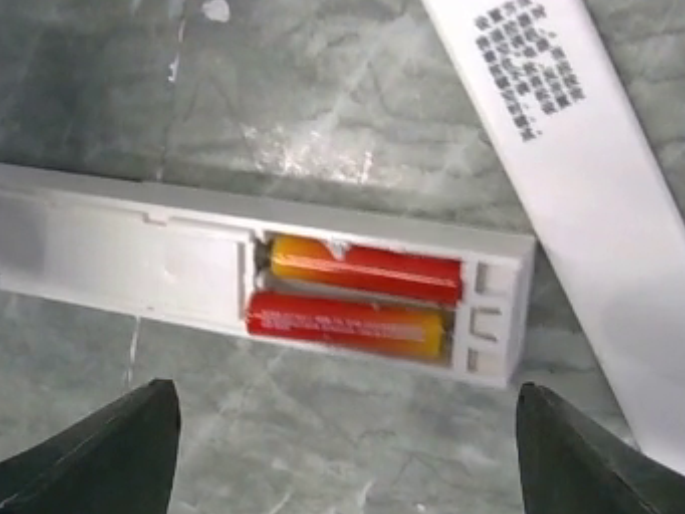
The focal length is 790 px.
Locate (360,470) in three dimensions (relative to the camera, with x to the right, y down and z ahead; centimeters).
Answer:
(0.5, 5.8, 21.2)

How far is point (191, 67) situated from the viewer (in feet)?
0.64

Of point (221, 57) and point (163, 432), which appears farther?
point (221, 57)

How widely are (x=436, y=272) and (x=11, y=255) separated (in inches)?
4.32

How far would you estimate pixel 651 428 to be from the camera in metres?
0.18

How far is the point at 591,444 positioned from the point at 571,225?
73 millimetres

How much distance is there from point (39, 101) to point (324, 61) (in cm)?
8.2

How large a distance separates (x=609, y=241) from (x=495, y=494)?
7.5 centimetres

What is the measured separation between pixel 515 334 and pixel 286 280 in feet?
0.17

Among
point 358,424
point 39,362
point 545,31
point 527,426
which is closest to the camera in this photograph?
point 527,426

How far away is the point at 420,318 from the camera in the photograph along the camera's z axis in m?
0.17

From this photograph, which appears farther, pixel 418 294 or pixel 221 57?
pixel 221 57

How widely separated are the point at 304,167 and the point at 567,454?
106mm

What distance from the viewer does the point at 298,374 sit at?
0.21m

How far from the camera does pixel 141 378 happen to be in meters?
0.23

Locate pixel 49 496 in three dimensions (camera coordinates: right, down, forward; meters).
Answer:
(-0.034, 0.028, 0.091)

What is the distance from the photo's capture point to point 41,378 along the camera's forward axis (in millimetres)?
244

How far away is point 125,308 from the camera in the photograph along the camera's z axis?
193mm

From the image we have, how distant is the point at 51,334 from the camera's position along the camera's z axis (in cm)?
23.7

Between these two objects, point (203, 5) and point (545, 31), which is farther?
point (203, 5)

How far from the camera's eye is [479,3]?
162 mm

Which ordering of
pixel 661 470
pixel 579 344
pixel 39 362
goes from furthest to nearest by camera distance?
pixel 39 362
pixel 579 344
pixel 661 470

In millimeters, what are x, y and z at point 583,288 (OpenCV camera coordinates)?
(53, 7, 172)
